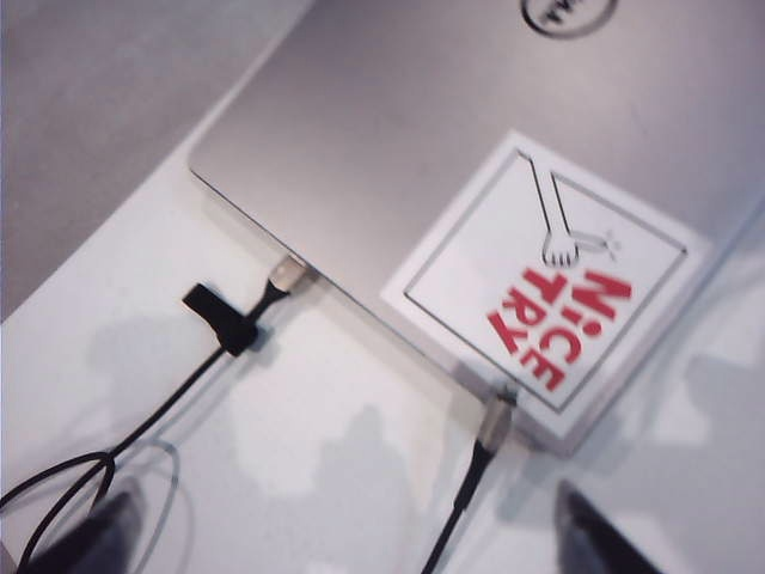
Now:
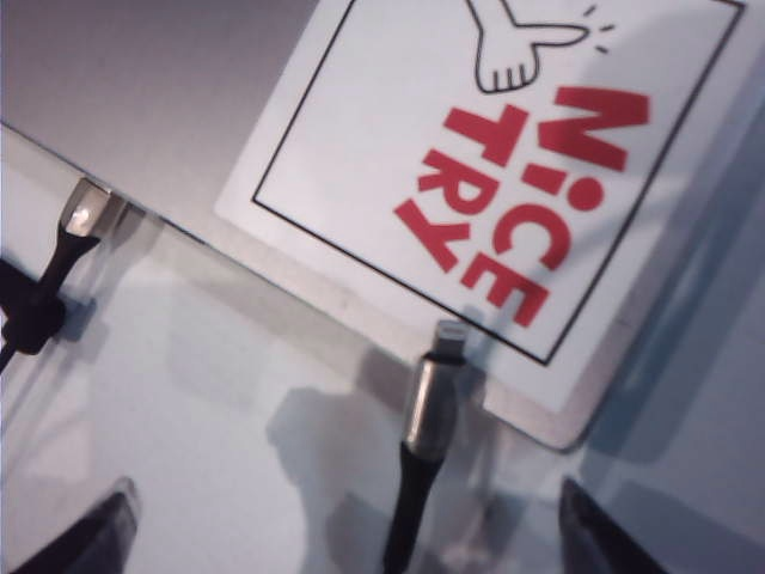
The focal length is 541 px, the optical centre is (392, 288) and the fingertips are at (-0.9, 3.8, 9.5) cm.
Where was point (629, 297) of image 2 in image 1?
[606, 385]
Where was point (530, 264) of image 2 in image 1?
[557, 359]
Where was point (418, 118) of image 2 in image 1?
[507, 269]
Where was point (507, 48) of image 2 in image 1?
[562, 243]
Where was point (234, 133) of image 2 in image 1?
[398, 253]
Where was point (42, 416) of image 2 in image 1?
[225, 395]
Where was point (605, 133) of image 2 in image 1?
[607, 299]
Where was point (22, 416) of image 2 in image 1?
[210, 393]
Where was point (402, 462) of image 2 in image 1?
[474, 451]
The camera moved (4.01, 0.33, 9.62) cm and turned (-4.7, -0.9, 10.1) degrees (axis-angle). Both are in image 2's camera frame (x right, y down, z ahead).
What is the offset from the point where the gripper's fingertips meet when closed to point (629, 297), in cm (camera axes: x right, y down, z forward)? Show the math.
In image 1: (606, 385)
Lens distortion: small
With the camera's turn undone = (606, 385) rotated by (4.7, 0.9, -10.1) degrees = (624, 301)
Disparity in x = 624 − 629 = -5 px, too small to triangulate
Depth ≈ 10.1 cm
Right of the camera = (x − centre x) × depth / focal length = (629 − 392) × 10.1 / 541 = 4.4 cm
Down from the camera = (y − centre y) × depth / focal length = (297 − 288) × 10.1 / 541 = 0.2 cm
From the fingertips = (right, down, depth) − fingertips = (4.4, 0.2, 10.1) − (-0.9, 3.8, 9.5) = (5.3, -3.6, 0.6) cm
Between the fingers? no
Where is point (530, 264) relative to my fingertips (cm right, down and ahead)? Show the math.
In image 1: (557, 359)
Lens distortion: small
With the camera's turn undone = (557, 359) rotated by (4.7, 0.9, -10.1) degrees = (571, 284)
Disparity in x = 571 − 530 = 41 px
Pixels from centre = 571 − 392 = 179 px
Depth = (focal length × move right − pixels from centre × move ahead) / disparity = (541 × 4.01 − 179 × 9.62) / 41 = (2169.41 − 1721.98) / 41 = 447.43 / 41 = 10.9 cm
Right of the camera = (x − centre x) × depth / focal length = (530 − 392) × 10.9 / 541 = 2.8 cm
Down from the camera = (y − centre y) × depth / focal length = (264 − 288) × 10.9 / 541 = -0.5 cm
From the fingertips = (right, down, depth) − fingertips = (2.8, -0.5, 10.9) − (-0.9, 3.8, 9.5) = (3.7, -4.3, 1.4) cm
Between the fingers? no
